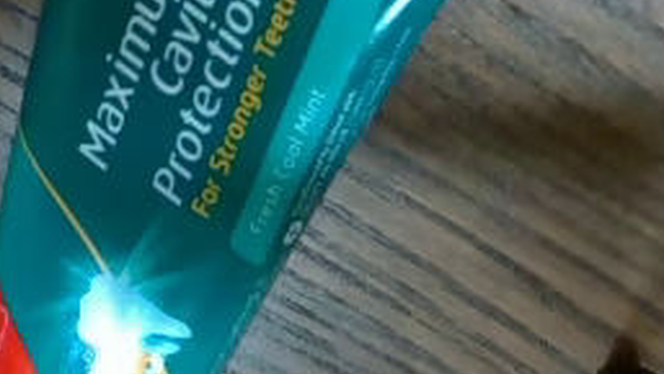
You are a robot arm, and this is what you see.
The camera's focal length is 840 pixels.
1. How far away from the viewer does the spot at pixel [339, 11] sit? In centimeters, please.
6.5
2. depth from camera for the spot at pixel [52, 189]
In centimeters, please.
7.0
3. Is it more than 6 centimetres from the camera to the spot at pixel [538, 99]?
yes
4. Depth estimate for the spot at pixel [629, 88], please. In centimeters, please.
8.3
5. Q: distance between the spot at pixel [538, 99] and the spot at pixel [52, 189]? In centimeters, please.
4.6
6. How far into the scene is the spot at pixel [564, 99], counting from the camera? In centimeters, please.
8.3
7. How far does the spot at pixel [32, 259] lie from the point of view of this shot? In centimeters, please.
7.2
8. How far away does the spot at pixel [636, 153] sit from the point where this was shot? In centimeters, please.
8.7
